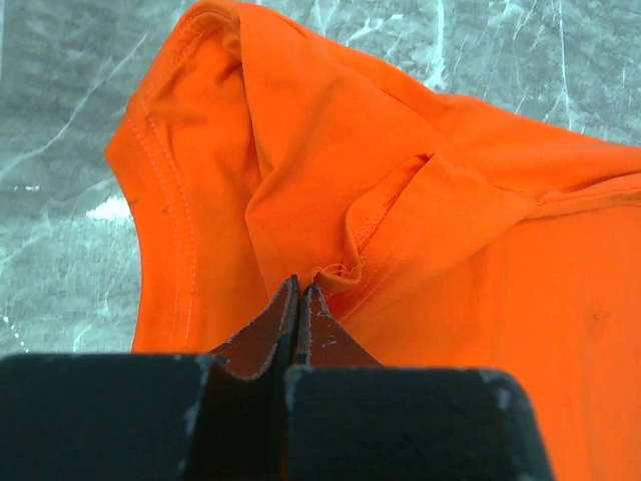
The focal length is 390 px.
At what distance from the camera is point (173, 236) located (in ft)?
0.652

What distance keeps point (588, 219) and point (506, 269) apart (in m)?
0.088

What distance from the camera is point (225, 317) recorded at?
0.668 ft

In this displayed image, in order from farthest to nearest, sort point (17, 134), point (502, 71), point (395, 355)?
1. point (502, 71)
2. point (395, 355)
3. point (17, 134)

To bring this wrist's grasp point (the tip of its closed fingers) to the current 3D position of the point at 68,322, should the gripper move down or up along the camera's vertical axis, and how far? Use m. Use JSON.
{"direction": "down", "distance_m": 0.021}

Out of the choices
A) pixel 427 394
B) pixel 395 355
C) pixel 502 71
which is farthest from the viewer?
pixel 502 71

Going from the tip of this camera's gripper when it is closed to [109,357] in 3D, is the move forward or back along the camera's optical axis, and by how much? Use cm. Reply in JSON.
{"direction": "back", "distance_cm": 11.5}

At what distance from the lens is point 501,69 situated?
0.905 ft

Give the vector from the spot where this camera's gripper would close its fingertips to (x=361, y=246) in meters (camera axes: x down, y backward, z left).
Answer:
(-0.016, -0.057, -0.028)

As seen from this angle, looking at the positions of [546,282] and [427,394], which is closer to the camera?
[427,394]

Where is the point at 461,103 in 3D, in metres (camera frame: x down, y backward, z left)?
(-0.087, -0.245, -0.089)

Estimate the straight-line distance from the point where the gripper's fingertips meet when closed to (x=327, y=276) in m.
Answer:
0.029

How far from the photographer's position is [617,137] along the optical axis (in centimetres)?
30.9

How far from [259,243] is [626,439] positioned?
0.322 meters

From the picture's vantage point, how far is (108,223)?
0.646ft

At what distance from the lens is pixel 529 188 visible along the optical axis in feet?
0.851

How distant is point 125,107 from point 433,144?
168 mm

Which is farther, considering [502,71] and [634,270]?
[634,270]

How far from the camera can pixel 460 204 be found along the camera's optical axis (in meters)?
0.222

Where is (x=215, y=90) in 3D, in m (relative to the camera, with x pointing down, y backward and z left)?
(-0.081, -0.209, 0.055)

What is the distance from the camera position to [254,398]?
46mm

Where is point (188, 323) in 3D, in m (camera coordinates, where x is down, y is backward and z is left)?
(0.040, -0.197, 0.066)

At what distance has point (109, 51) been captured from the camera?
0.654ft

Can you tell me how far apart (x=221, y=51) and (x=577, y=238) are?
27.5cm

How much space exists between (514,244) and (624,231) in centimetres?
11.0

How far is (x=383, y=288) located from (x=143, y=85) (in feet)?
0.523
